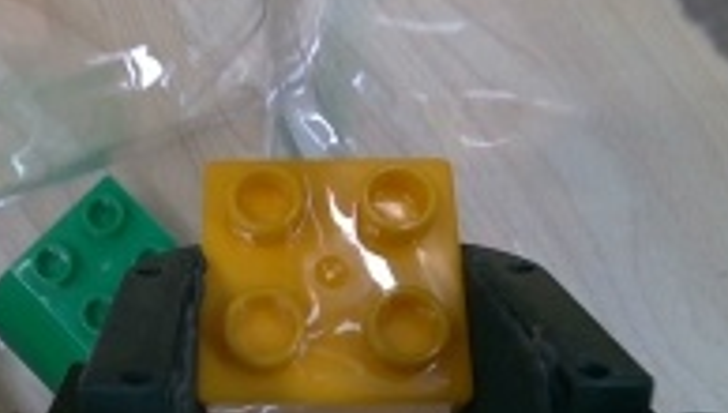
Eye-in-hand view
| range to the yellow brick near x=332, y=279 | 9.6 cm |
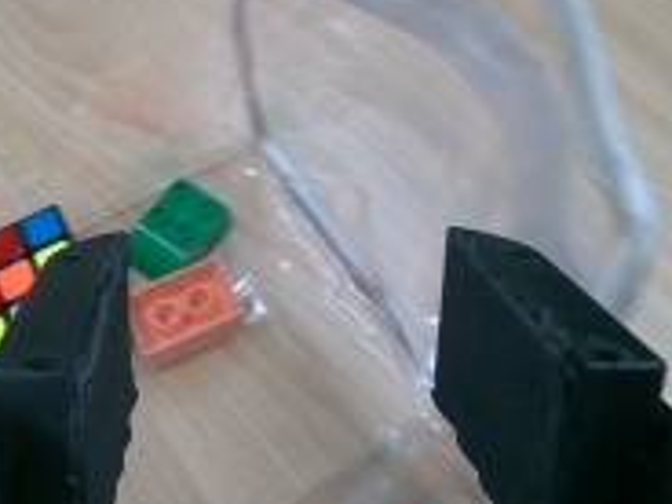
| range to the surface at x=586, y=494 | 7.8 cm |
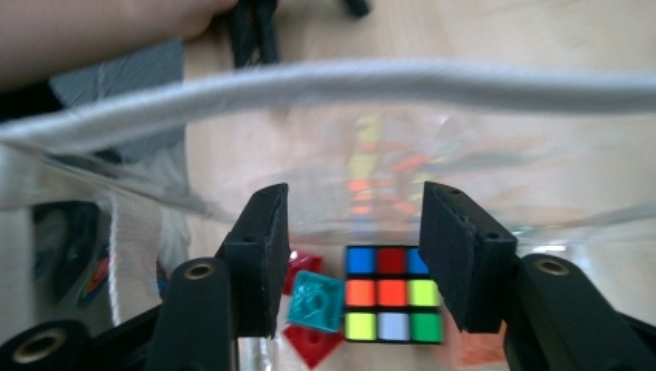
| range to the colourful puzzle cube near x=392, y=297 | 19.2 cm |
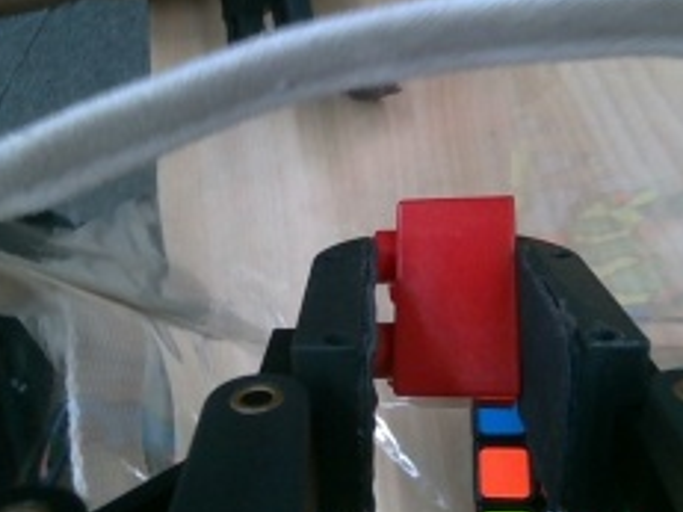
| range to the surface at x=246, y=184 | 30.2 cm |
